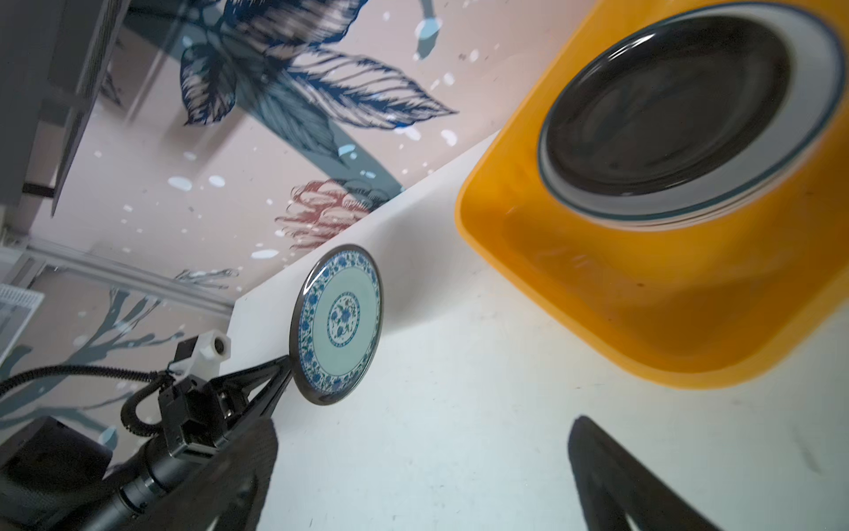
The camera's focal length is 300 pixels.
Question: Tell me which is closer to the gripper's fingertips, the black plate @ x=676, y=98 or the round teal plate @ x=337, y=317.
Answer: round teal plate

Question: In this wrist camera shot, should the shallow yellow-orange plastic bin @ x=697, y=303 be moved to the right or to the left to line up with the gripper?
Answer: left

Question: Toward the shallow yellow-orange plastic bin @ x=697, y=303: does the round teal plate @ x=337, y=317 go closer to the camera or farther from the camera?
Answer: closer

